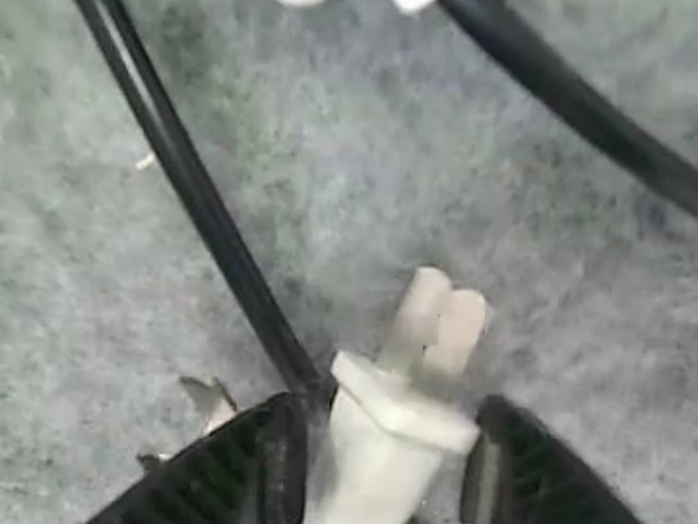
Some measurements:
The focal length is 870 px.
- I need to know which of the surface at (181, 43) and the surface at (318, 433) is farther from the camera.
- the surface at (318, 433)
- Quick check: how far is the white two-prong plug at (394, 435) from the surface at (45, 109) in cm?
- 6.0 centimetres
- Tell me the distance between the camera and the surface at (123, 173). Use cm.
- 11.5 centimetres
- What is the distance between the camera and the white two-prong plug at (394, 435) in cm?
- 11.0 centimetres
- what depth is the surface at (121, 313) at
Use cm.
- 12.5 centimetres
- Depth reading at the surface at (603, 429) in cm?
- 13.0 centimetres
